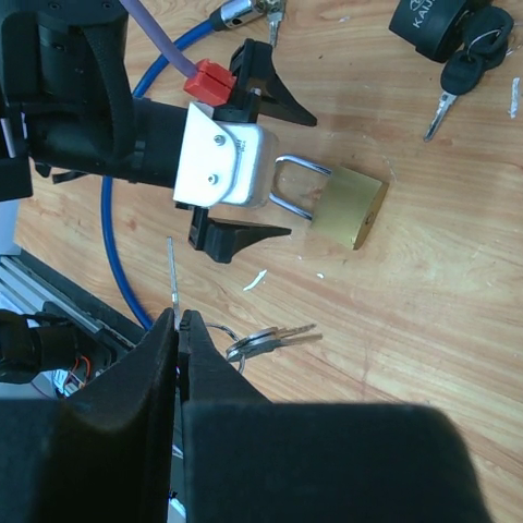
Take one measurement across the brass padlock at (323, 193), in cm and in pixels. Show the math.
Real size ≈ 5.2 cm
Edges: (311, 227), (334, 168)
Apparent size = √((334 − 311)² + (227 − 168)²) = 63 px
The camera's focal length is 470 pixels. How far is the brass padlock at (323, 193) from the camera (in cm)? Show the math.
Distance = focal length × real size / apparent size = 470 × 5.2 / 63 = 38.8 cm
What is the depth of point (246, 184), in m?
0.236
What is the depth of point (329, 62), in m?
0.405
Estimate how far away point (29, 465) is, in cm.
3.2
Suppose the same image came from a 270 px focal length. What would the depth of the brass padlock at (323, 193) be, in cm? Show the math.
Distance = focal length × real size / apparent size = 270 × 5.2 / 63 = 22.3 cm
